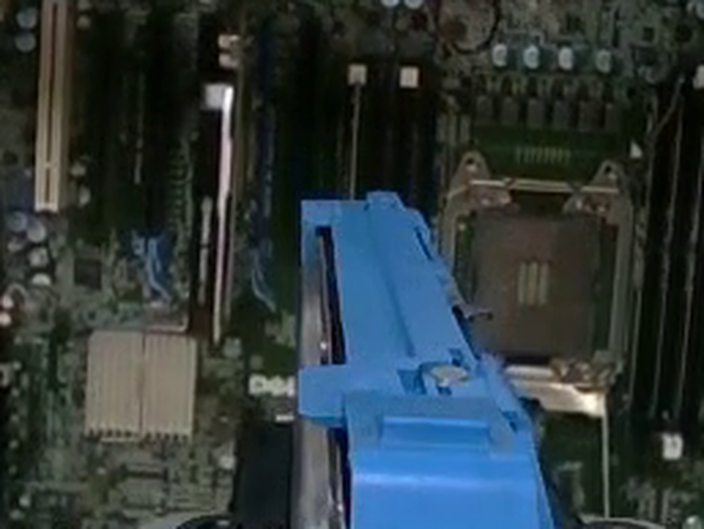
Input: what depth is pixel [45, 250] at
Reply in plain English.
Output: Pixel [45, 250] appears at a camera distance of 44.8 centimetres.
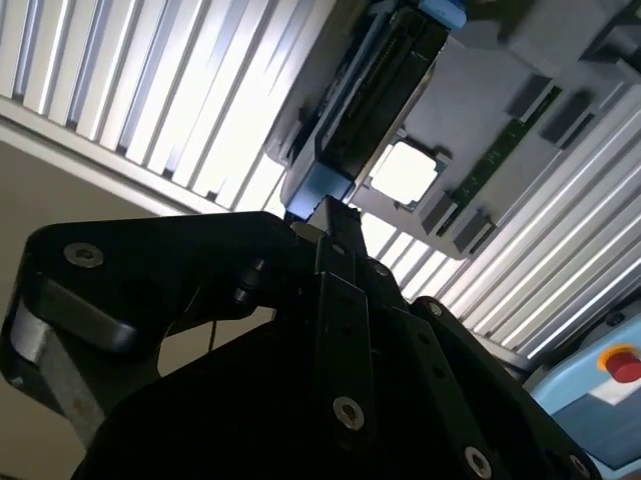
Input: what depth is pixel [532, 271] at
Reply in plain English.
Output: Pixel [532, 271] appears at a camera distance of 37.8 centimetres.
